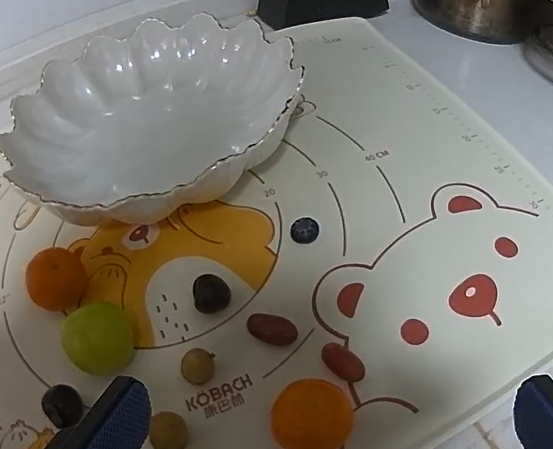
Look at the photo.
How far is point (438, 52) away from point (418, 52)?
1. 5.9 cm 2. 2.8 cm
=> 2.
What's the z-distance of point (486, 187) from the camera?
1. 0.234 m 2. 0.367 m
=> 2.
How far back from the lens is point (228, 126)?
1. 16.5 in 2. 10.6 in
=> 1.
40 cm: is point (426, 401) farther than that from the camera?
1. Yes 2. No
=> 2.
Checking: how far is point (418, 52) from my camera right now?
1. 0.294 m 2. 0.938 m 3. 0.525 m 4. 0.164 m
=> 3.
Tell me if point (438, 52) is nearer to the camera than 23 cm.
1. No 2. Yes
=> 1.
